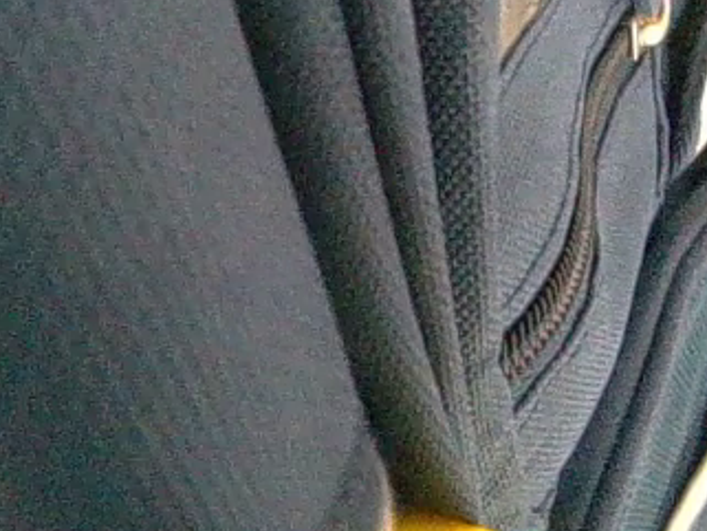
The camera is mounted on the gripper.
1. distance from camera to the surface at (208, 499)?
The depth is 53 millimeters.
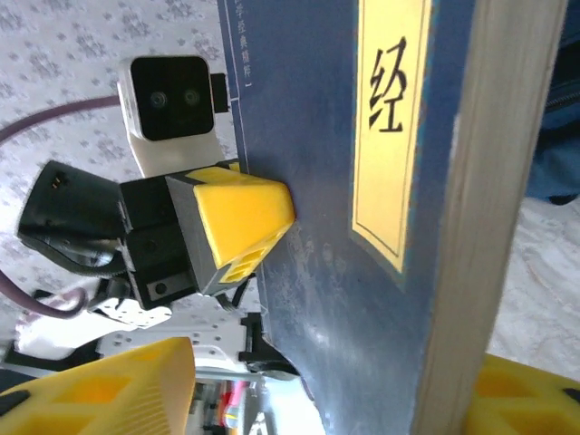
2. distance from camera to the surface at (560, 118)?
The depth is 219 millimeters.
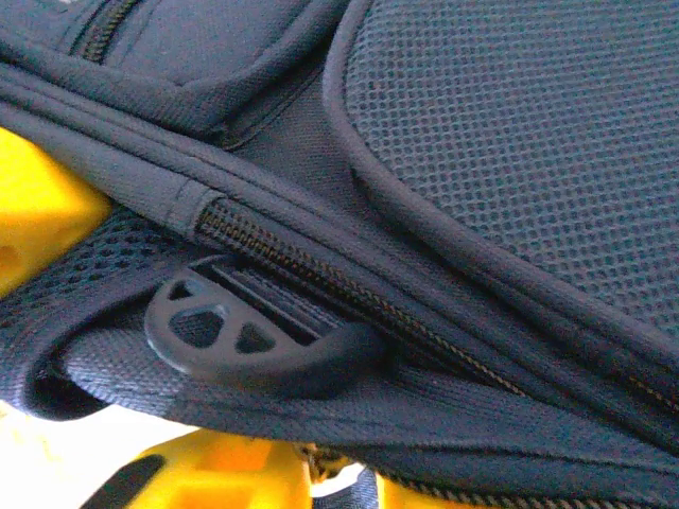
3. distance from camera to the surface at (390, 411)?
The depth is 67 millimeters.
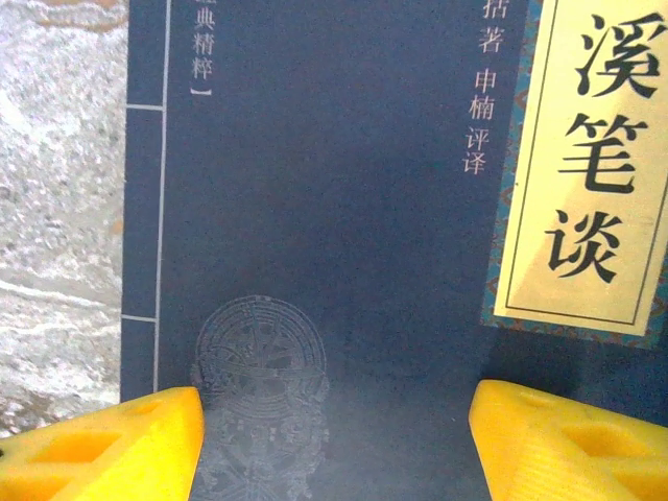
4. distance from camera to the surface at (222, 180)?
The depth is 91 millimeters.
